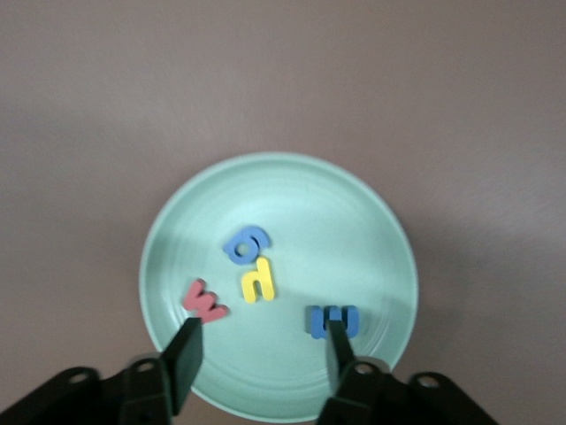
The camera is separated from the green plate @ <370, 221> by 25 centimeters.
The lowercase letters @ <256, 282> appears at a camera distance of 27 centimeters.
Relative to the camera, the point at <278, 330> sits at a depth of 27 centimeters.
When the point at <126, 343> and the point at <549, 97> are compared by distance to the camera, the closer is the point at <549, 97>.
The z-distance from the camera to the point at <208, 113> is 26 centimeters.
